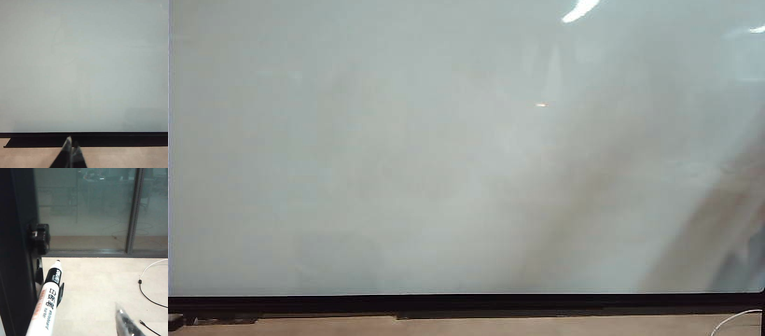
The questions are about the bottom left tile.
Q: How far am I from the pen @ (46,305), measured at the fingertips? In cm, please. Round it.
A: About 2 centimetres.
